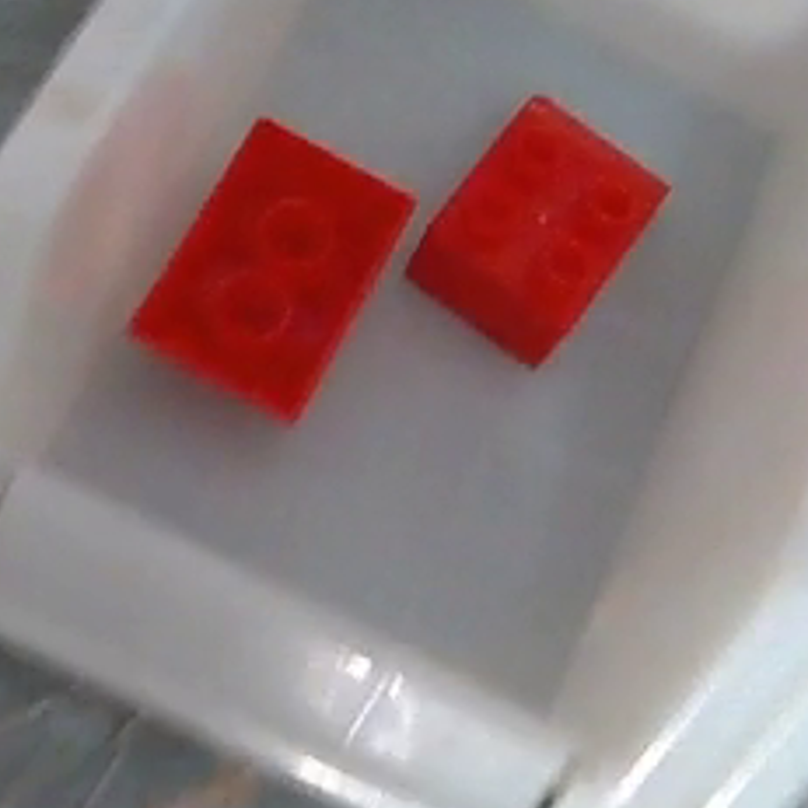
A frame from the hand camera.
Query: Would cropping away the right half of this picture keep the red lego at 281,260 in view?
Result: yes
Query: In a left-to-right mirrored copy of this picture, which half holds the red lego at 281,260: right or left?
Result: right
